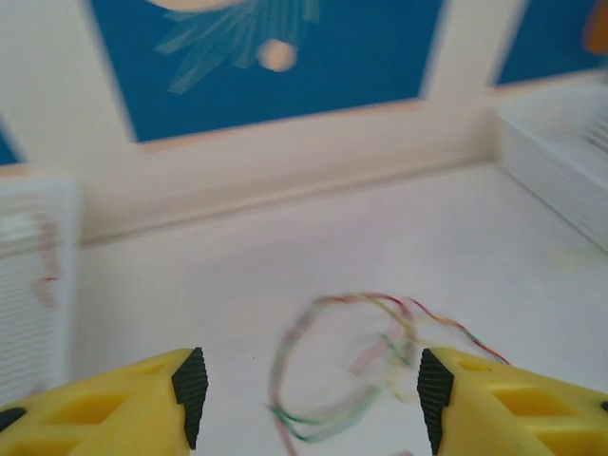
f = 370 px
The surface at (315, 359) vs the table near (237, 275): is the first one farther from the camera? Format: JSON
Answer: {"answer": false}
Tell me the distance from the viewpoint to the surface at (329, 191). Measure in centimetres. No need to be exact. Format: JSON
Answer: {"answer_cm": 61}
I'm checking: the surface at (351, 295) further than 36 cm from the camera? Format: JSON
Answer: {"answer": true}
Along the viewing direction, how far away is the surface at (205, 103) in centimetres? No need to be exact. Format: JSON
Answer: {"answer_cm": 46}
Which is at less depth: the surface at (141, 209) or the surface at (184, 319)? Format: JSON
Answer: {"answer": "surface at (184, 319)"}
How far from the camera would you say the surface at (561, 173) is in centimetres? No need to be exact. Format: JSON
Answer: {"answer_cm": 52}
